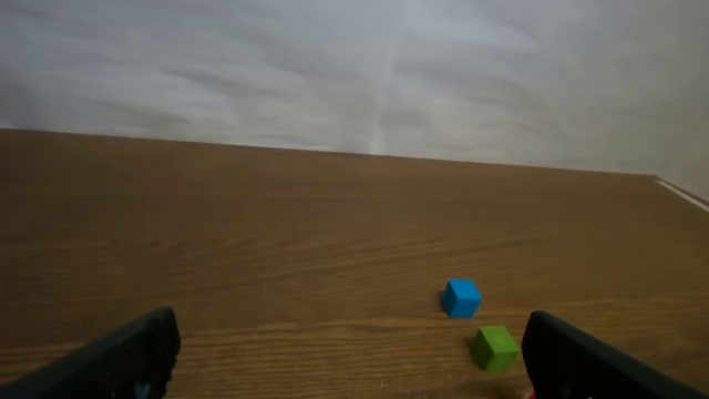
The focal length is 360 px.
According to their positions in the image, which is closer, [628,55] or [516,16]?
[516,16]

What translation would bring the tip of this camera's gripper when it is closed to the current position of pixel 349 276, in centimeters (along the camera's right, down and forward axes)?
(0.3, 4.4, 28.2)

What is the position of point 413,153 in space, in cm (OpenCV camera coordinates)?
(13.2, -9.1, 69.9)

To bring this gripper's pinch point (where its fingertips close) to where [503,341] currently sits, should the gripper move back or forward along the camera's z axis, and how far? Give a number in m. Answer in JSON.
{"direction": "forward", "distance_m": 0.207}

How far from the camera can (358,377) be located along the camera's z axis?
28.0cm

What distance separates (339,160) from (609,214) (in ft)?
1.64

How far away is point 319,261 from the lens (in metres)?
0.39

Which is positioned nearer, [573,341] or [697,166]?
[573,341]

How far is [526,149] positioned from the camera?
761 mm

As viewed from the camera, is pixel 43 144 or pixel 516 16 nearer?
pixel 43 144

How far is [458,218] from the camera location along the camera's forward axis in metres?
0.53

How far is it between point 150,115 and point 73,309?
0.35 metres

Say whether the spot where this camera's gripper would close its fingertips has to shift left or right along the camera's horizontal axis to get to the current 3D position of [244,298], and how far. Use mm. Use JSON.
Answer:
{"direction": "left", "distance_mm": 93}

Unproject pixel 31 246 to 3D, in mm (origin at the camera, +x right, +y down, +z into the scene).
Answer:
(-295, 43, 333)

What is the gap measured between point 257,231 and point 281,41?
0.989ft

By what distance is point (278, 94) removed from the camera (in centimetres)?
58.1

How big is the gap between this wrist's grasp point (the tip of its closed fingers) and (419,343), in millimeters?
250

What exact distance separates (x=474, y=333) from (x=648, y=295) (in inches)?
11.06

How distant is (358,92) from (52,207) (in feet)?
1.47

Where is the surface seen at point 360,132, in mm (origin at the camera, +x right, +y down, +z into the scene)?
(26, -123, 650)

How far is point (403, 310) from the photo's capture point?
1.150 ft

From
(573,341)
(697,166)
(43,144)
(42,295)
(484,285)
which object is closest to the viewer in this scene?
(573,341)

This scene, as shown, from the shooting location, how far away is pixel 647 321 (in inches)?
15.83

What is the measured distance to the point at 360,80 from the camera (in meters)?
0.60

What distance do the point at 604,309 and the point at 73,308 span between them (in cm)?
53.1

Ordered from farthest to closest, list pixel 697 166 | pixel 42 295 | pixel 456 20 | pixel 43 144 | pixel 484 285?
pixel 697 166 > pixel 456 20 > pixel 43 144 > pixel 484 285 > pixel 42 295

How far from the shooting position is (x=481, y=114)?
687mm
